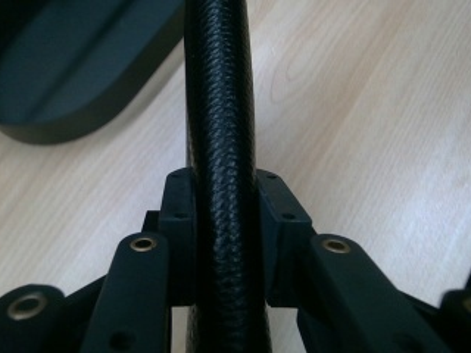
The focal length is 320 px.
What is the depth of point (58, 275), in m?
0.204
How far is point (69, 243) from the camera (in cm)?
21.1
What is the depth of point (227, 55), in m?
0.103
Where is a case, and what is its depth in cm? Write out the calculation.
Pixel: (218, 88)
Endpoints: (196, 178), (253, 174)
Apparent size = √((253 − 196)² + (178 − 174)²) = 57 px
True size ≈ 1.7 cm
Distance from the camera = focal length × true size / apparent size = 320 × 1.7 / 57 = 9.5 cm
